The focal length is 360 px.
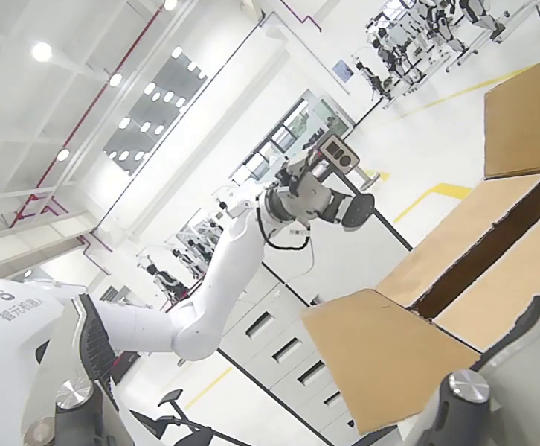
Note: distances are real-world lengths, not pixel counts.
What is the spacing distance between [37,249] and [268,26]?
4.285 metres

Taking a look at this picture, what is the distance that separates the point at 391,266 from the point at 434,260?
25.81 inches

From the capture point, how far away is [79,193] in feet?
18.599

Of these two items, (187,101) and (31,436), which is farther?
(187,101)

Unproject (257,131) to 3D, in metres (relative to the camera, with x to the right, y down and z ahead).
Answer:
(-0.179, -1.205, 5.255)

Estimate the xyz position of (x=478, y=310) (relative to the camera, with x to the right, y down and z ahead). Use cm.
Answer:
(18.9, 8.2, 31.9)

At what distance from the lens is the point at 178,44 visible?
5252 millimetres

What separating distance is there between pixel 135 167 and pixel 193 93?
4.628 ft

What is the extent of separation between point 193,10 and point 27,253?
3965 mm

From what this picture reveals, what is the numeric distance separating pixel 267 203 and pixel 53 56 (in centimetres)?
469.7

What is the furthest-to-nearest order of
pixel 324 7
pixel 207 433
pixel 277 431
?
pixel 324 7 > pixel 277 431 > pixel 207 433

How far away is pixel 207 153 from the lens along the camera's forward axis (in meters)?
5.349

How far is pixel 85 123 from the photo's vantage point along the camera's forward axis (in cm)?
532.8

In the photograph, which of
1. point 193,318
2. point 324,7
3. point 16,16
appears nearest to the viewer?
point 193,318

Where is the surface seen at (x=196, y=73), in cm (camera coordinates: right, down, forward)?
(-104.4, -204.5, 528.9)

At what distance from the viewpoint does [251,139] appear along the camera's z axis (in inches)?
207.46

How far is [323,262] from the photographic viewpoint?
42.65 inches

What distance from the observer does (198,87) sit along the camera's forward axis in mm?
5303

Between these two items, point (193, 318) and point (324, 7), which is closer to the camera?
point (193, 318)

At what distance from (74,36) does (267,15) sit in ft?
7.946

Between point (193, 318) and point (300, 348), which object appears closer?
point (193, 318)

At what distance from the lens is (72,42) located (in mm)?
4319

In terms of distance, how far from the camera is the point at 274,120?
17.110ft
